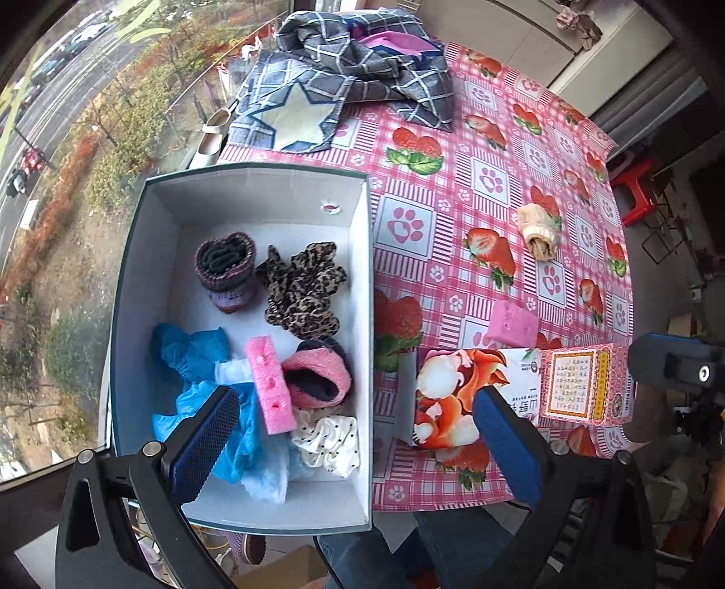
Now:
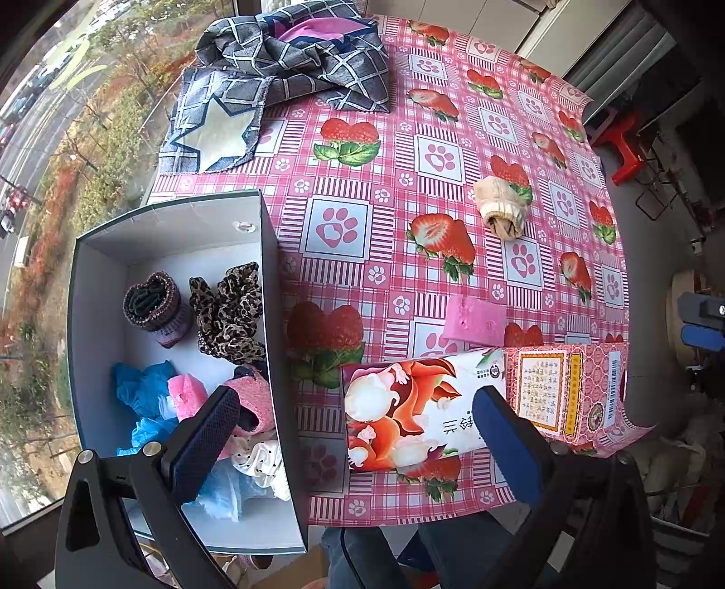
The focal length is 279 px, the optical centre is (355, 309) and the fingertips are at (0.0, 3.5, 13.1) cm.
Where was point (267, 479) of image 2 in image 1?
[324, 456]
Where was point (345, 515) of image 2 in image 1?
[385, 500]
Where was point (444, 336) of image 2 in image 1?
[487, 335]
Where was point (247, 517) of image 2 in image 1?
[293, 497]
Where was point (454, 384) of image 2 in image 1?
[505, 373]
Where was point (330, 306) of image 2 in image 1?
[395, 295]
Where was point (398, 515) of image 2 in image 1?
[434, 501]
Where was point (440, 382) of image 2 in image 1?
[495, 369]
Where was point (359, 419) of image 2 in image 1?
[429, 396]
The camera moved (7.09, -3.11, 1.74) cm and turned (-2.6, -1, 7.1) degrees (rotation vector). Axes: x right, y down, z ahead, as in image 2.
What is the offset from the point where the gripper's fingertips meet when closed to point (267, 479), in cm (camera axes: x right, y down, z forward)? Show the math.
Match in image 1: (324, 456)
Lens distortion: too large to triangulate
Depth ≈ 21.5 cm
Right of the camera ≈ -8.2 cm
Down from the camera ≈ 15.8 cm
From the fingertips = (right, down, depth) − fingertips = (-8.2, 15.8, 21.5) − (0.0, 3.5, 13.1) = (-8.2, 12.3, 8.4) cm
Between the fingers? no
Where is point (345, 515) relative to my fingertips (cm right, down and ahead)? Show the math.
Match in image 1: (385, 500)
Lens distortion: too large to triangulate
Depth ≈ 23.4 cm
Right of the camera ≈ -1.1 cm
Down from the camera ≈ 21.7 cm
From the fingertips = (right, down, depth) − fingertips = (-1.1, 21.7, 23.4) − (0.0, 3.5, 13.1) = (-1.1, 18.2, 10.3) cm
Between the fingers? no
